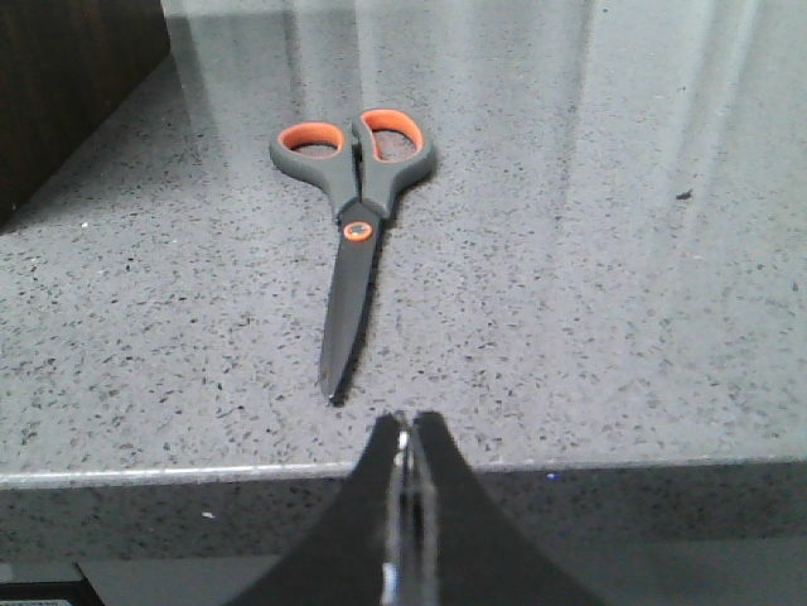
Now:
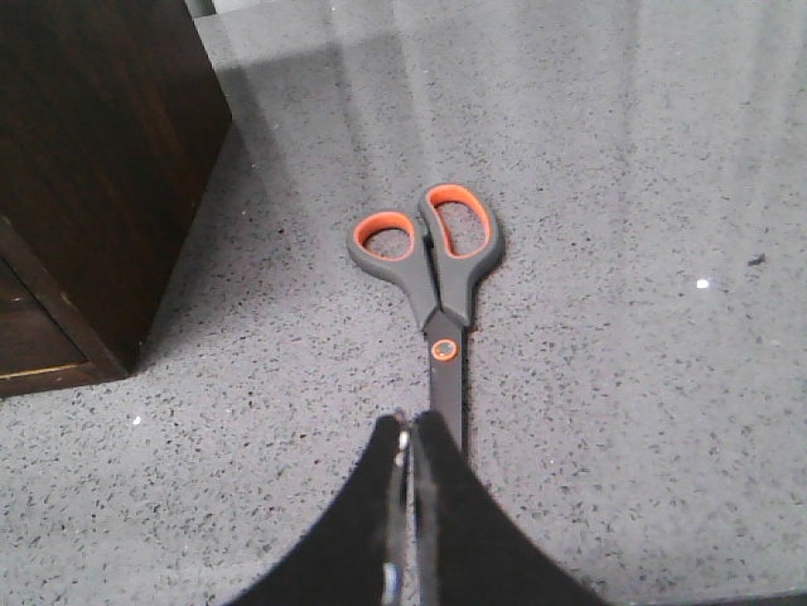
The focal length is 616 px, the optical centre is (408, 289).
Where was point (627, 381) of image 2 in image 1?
[546, 277]
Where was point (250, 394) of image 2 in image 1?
[130, 260]
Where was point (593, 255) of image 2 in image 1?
[524, 180]
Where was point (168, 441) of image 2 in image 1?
[21, 292]
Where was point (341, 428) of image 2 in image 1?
[228, 295]
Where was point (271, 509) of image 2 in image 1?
[128, 358]
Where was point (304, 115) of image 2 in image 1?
[247, 55]
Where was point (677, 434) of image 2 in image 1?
[593, 321]
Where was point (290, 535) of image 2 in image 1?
[144, 382]
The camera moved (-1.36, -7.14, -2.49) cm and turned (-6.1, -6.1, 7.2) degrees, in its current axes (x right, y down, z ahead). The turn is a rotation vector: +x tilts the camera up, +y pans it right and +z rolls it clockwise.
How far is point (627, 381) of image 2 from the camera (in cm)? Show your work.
Same point in image 1: (546, 277)
Lens distortion: small
Without the rotation = (546, 277) rotated by (6.1, 6.1, -7.2) degrees = (611, 188)
Disparity in y = 188 - 381 = -193 px
Pixels from centre = 188 - 289 = -101 px
Depth = (focal length * move down - pixels from centre * move ahead) / disparity = (616 * (-7.14) - (-101) * (-2.49)) / (-193) = (-4398.24 - 251.49) / (-193) = -4649.73 / (-193) = 24.1 cm
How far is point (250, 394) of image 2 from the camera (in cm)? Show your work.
Same point in image 1: (130, 260)
Lens distortion: small
Without the rotation = (130, 260) rotated by (6.1, 6.1, -7.2) degrees = (198, 226)
Disparity in y = 226 - 394 = -168 px
Pixels from centre = 226 - 289 = -63 px
Depth = (focal length * move down - pixels from centre * move ahead) / disparity = (616 * (-7.14) - (-63) * (-2.49)) / (-168) = (-4398.24 - 156.87) / (-168) = -4555.11 / (-168) = 27.1 cm
